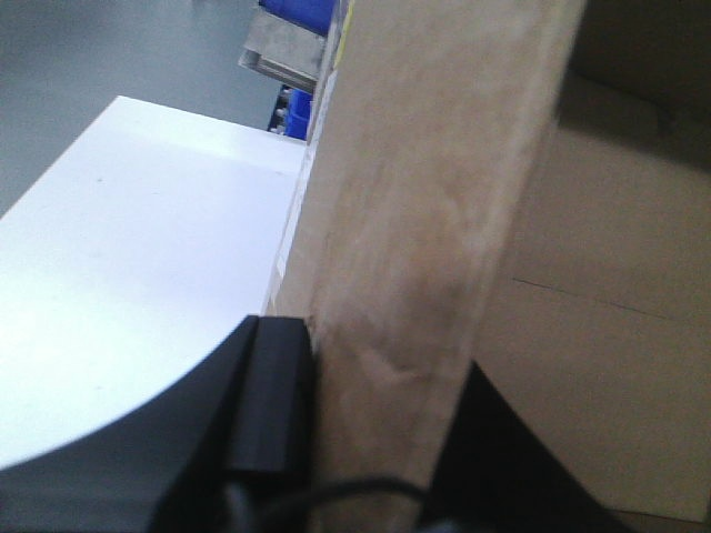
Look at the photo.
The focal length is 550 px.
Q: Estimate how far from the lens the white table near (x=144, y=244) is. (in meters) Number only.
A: 0.693
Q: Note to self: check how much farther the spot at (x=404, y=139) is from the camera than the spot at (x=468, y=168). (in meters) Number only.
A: 0.029
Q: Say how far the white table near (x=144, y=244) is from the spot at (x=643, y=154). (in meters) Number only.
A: 0.557
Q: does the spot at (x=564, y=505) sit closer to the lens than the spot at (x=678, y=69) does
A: yes
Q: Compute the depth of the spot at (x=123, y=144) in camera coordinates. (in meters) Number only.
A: 0.842
